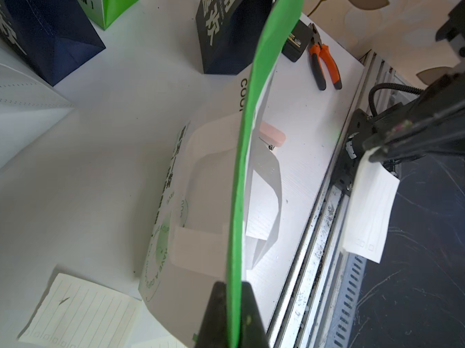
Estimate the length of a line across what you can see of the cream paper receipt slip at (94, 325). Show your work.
True span ≈ 10.1 cm
Edge pixels: (39, 306), (127, 336)
Apparent span = √((127 − 39)² + (336 − 306)²) = 93 px
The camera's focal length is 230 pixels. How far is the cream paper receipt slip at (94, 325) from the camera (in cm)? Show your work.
Depth = focal length × true span ÷ apparent span = 230 × 10.1 ÷ 93 = 25.0 cm
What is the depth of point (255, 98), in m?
0.104
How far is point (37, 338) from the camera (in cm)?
24.7
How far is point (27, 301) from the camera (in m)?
0.253
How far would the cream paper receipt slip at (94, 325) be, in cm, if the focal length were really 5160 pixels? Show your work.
Depth = focal length × true span ÷ apparent span = 5160 × 10.1 ÷ 93 = 560.4 cm
